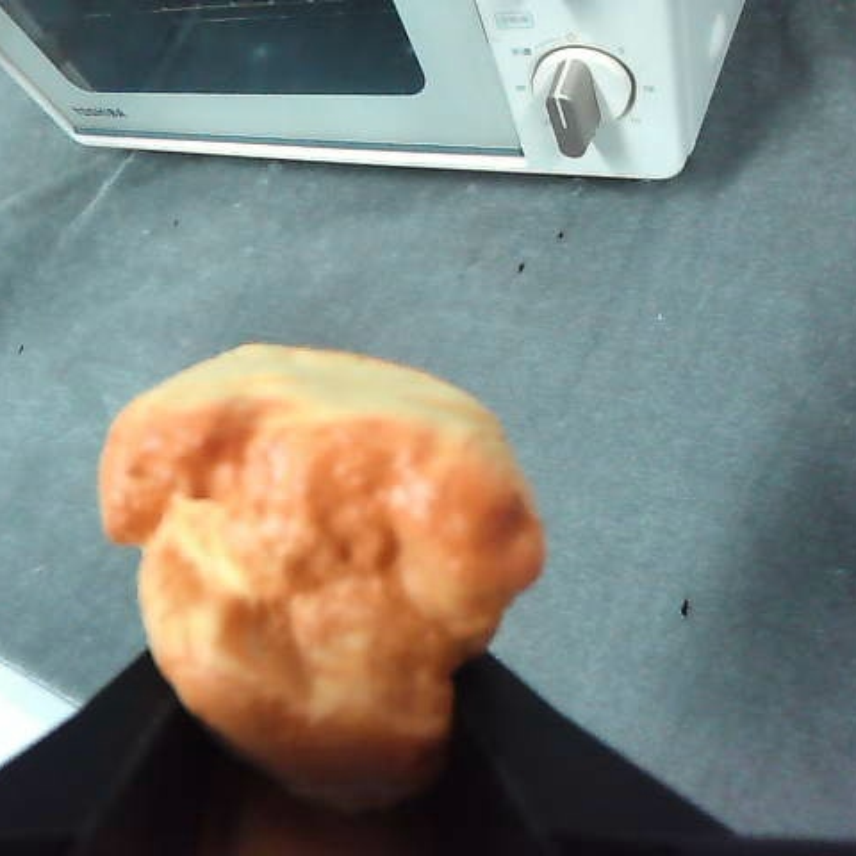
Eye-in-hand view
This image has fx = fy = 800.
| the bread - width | 2 inches |
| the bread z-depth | 3 inches |
